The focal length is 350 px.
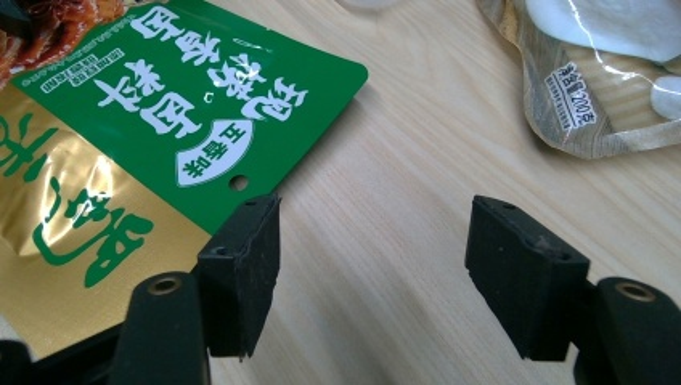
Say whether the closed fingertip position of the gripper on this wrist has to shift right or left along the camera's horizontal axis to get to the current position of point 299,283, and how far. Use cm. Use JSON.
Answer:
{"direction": "left", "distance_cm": 2.4}

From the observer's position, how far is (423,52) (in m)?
0.20

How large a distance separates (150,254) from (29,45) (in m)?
0.13

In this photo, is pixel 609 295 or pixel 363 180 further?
pixel 363 180

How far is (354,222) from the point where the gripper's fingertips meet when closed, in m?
0.03

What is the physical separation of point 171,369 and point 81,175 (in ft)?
0.42

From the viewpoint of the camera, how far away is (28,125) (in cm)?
14.8

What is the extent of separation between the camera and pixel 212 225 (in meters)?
0.13

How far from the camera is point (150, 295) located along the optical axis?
6.1 cm

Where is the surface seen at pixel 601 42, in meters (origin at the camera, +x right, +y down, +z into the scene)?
(0.127, -0.073, 0.169)

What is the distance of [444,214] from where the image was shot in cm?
14.8

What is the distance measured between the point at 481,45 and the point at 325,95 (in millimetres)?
101

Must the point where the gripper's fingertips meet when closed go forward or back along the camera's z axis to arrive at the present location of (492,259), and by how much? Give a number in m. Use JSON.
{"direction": "back", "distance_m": 0.027}

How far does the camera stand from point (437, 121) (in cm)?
17.2

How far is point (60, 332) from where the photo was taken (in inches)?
4.64

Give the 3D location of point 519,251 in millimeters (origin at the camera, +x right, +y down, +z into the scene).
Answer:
(39, 13, 75)

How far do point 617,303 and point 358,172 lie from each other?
4.28 inches

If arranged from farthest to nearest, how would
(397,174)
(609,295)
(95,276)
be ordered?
(397,174) > (95,276) > (609,295)

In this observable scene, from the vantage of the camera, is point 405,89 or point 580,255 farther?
point 405,89

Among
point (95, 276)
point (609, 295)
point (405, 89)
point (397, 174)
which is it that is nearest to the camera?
point (609, 295)

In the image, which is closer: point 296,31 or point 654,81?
point 654,81

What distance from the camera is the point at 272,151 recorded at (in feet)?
0.50

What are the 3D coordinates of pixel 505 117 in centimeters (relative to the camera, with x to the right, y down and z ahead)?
(8.3, -3.7, 17.5)

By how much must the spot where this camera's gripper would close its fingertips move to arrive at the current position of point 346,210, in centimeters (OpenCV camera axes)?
(-0.6, 0.1, 3.4)

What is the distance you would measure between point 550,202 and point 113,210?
0.595 feet

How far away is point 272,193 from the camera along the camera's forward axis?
147 mm

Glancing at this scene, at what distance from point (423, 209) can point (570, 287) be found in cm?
8.3
